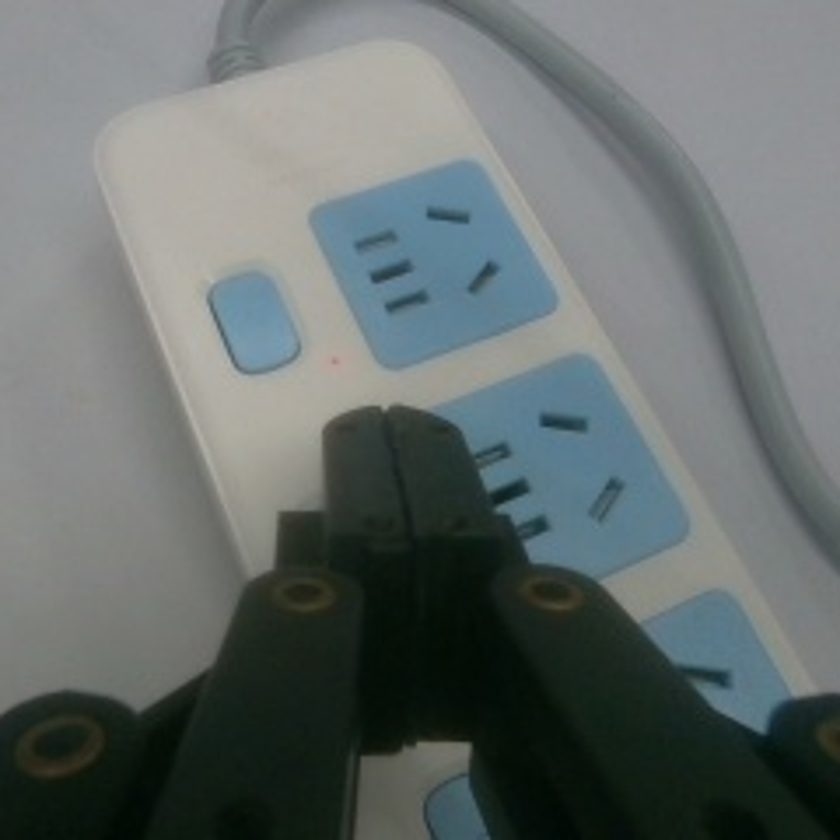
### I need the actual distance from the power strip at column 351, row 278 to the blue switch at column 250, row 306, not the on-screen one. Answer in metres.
About 0.018 m

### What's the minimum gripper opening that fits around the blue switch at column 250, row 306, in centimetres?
About 1.1 cm

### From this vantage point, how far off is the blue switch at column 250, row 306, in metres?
About 0.126 m

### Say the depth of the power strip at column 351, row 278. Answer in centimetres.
About 12.9 cm

